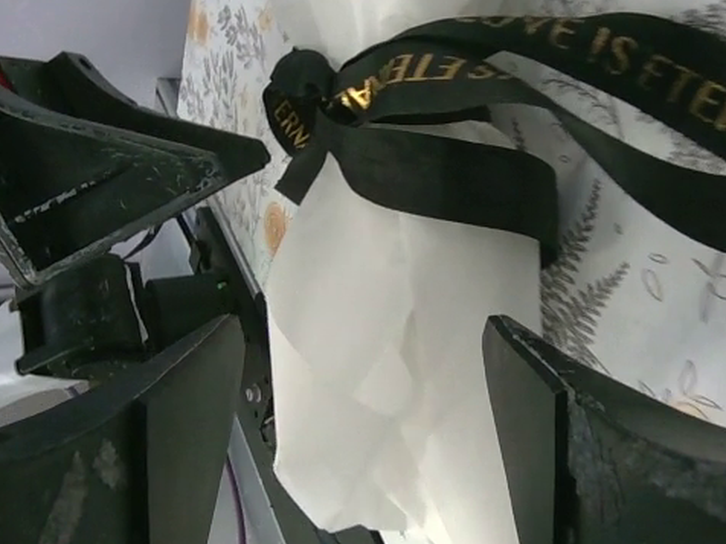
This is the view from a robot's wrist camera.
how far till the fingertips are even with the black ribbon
approximately 5.6 centimetres
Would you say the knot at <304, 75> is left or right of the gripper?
left
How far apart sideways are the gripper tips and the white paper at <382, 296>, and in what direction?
0.7 centimetres to the right
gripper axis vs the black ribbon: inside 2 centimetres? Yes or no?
no
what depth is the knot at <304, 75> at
approximately 22.9 centimetres
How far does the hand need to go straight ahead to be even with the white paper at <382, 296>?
approximately 2.7 centimetres
